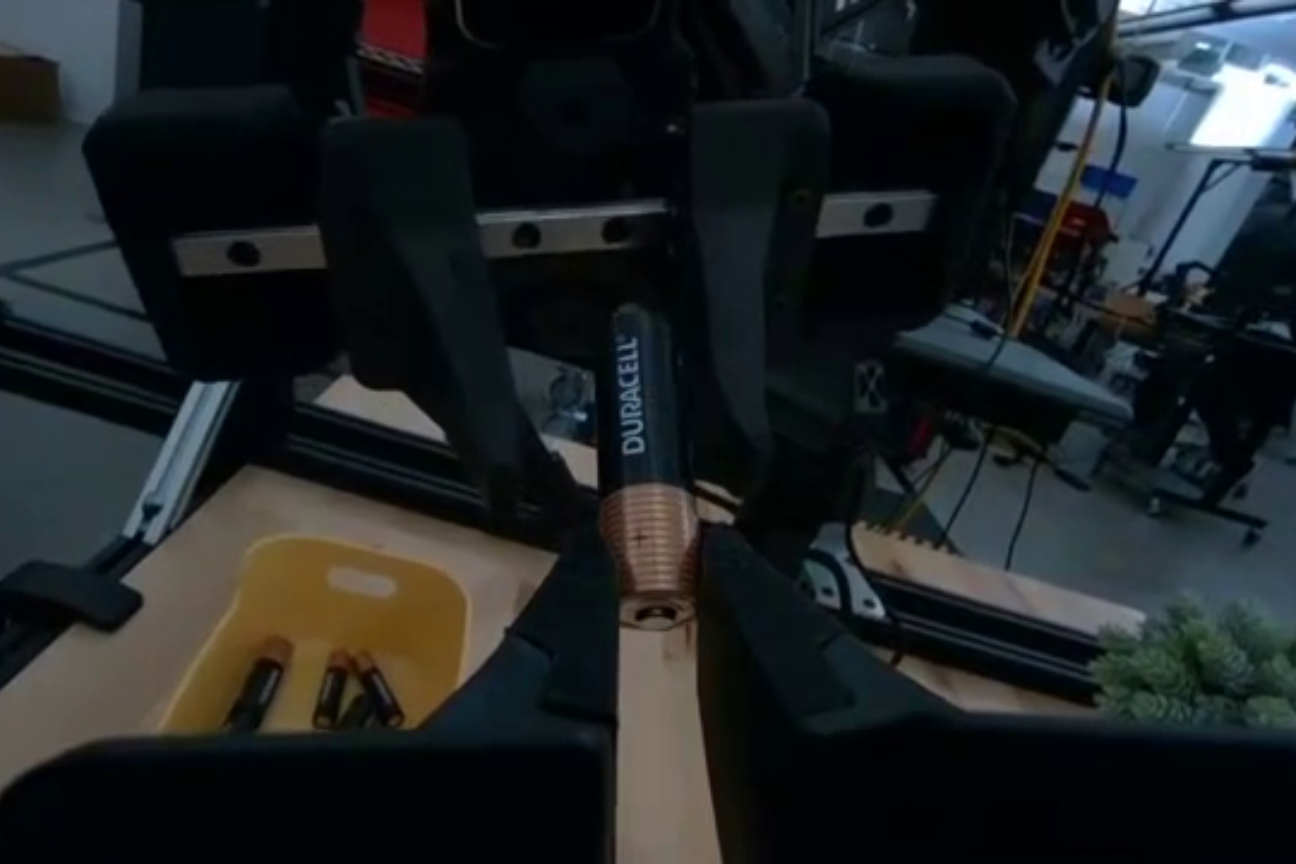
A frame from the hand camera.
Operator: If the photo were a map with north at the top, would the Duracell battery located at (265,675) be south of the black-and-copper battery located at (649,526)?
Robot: yes
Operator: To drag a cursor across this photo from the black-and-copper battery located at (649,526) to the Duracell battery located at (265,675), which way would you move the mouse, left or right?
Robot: left
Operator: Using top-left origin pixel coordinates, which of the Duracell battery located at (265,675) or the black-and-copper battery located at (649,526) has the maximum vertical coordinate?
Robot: the Duracell battery
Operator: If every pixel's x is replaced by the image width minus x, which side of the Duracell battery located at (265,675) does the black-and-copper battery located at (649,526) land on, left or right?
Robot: left
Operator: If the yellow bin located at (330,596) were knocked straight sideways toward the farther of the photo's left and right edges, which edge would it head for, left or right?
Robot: right
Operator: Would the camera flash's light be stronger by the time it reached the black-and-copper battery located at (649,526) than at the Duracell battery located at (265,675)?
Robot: yes
